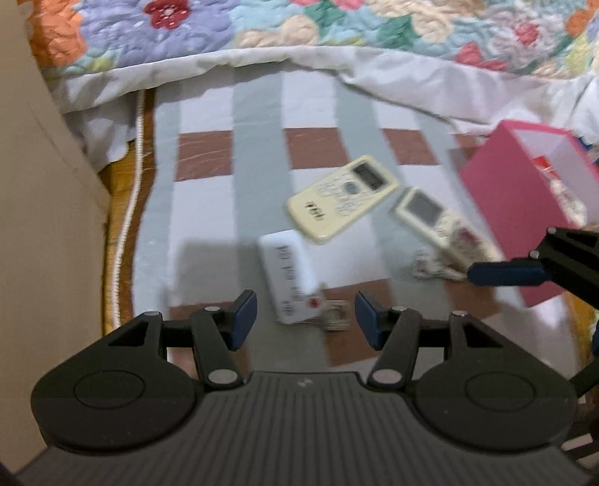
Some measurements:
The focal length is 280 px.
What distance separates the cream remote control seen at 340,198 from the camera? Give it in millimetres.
271 millimetres
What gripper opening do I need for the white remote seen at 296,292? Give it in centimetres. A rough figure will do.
4 centimetres
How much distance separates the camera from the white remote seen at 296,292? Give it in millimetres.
232 millimetres
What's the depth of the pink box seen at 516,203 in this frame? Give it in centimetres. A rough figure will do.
25 centimetres
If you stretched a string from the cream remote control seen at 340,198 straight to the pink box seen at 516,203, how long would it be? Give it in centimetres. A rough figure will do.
21 centimetres
